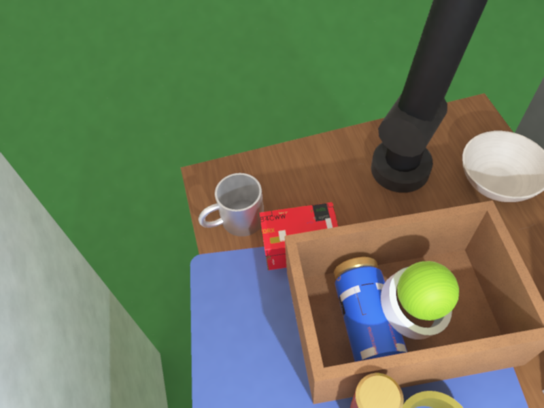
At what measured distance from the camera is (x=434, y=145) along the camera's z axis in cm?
91.9

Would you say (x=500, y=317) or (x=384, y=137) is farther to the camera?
(x=384, y=137)

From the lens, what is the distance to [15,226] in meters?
0.78

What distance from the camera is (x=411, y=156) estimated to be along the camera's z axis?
2.568ft

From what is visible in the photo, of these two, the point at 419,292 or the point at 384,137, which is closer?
the point at 419,292

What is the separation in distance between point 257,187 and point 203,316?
22.1 cm

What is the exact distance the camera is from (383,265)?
785 mm

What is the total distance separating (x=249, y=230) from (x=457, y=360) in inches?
14.61

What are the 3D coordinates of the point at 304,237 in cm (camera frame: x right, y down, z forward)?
(4.6, 4.7, 68.6)

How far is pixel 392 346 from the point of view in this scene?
644 mm

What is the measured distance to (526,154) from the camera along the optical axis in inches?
33.78

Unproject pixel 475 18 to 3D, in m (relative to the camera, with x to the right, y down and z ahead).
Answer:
(0.242, -0.220, 0.588)

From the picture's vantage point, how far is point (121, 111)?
2.32 meters

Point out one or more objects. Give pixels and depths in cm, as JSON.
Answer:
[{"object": "mug", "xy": [236, 198], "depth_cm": 86.1}, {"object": "jar", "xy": [366, 310], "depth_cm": 67.2}, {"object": "bowl", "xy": [504, 166], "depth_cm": 87.7}]

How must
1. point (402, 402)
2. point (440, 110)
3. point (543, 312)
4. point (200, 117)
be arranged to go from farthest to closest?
point (200, 117), point (440, 110), point (543, 312), point (402, 402)

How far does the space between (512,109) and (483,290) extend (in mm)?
1717

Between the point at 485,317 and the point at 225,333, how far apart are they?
0.38m

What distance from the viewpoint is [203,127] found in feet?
7.34
